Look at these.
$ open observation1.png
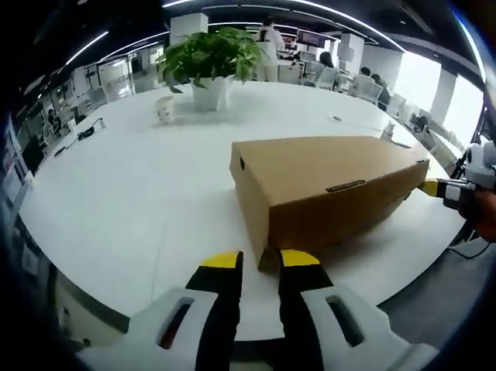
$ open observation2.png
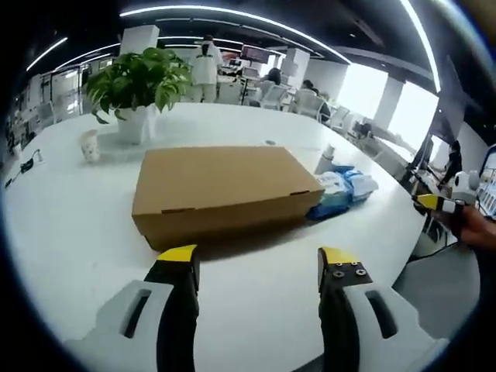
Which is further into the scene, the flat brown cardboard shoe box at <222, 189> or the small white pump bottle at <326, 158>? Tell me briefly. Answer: Probably the small white pump bottle.
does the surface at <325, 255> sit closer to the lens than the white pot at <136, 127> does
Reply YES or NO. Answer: YES
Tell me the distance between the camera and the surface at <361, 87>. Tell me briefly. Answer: Looks like 3.79 m.
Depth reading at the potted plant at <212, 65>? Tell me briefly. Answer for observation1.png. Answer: Roughly 0.39 m.
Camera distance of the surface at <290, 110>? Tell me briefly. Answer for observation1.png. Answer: Depth: 0.57 m.
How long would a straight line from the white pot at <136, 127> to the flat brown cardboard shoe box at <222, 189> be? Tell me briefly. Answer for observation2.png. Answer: ~0.40 m
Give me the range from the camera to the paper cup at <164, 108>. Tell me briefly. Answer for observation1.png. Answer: Somewhere near 0.42 m.
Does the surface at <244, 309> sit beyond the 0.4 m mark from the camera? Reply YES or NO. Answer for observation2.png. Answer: NO
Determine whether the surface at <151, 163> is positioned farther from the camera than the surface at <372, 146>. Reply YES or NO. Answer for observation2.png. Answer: NO
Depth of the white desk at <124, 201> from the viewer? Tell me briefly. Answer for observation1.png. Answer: Depth: 0.24 m.
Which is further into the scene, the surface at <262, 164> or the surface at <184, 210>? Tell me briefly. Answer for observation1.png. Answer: The surface at <184, 210> is deeper.
